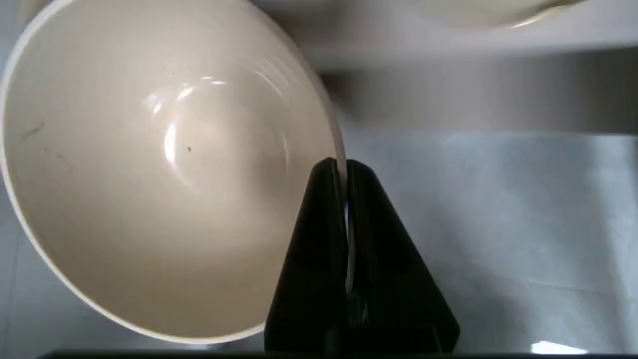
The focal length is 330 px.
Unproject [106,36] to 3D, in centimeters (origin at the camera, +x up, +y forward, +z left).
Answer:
(6.7, 15.3, 10.0)

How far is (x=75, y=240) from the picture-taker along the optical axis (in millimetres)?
168

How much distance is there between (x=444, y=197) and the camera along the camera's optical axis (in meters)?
0.624

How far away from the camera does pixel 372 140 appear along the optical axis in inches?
26.67

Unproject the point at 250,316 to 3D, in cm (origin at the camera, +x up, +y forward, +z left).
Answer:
(-6.6, 15.5, 3.2)

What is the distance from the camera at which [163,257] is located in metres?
0.183

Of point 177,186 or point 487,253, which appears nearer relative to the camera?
point 177,186

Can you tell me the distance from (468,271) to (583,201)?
0.222 meters

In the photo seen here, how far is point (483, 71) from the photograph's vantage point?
19.08 inches

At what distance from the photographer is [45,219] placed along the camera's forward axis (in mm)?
162

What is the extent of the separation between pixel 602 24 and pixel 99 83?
0.317 meters

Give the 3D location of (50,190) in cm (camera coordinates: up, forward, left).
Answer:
(-0.6, 16.5, 13.7)

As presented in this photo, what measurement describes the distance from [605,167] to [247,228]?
24.12 inches

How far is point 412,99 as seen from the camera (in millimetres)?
525

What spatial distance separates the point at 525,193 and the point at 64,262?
640 millimetres

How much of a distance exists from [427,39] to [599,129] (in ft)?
1.075

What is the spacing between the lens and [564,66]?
44.6cm

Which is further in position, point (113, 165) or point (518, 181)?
point (518, 181)

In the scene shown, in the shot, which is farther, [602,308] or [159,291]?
[602,308]

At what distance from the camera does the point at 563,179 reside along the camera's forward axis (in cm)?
54.9

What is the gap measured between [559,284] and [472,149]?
10.73 inches
